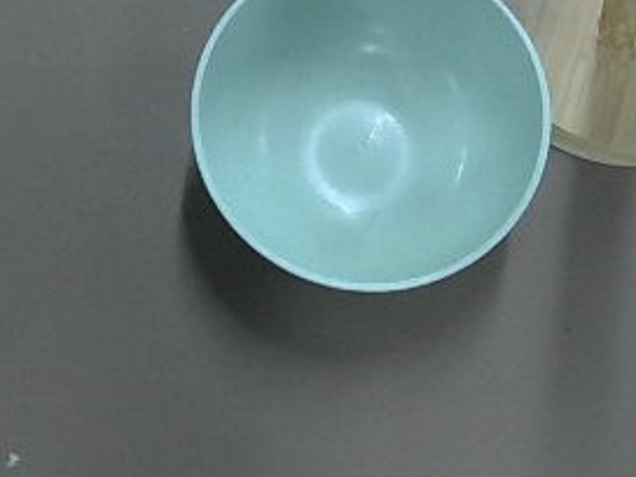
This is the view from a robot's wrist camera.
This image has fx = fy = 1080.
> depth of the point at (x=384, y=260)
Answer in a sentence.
I'd estimate 417 mm.
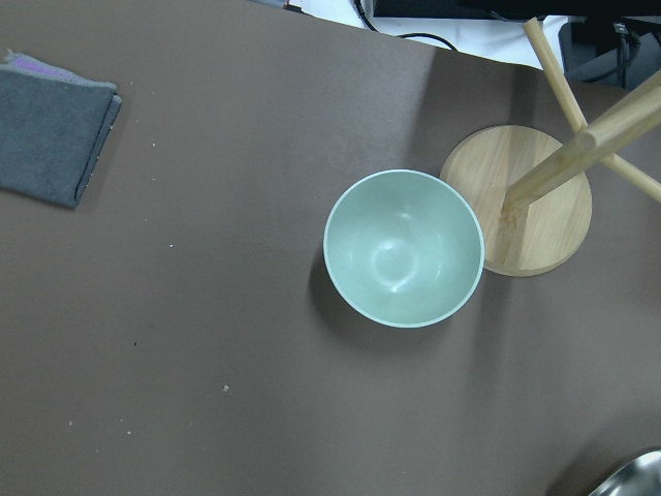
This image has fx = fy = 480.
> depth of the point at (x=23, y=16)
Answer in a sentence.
I'd estimate 482 mm.
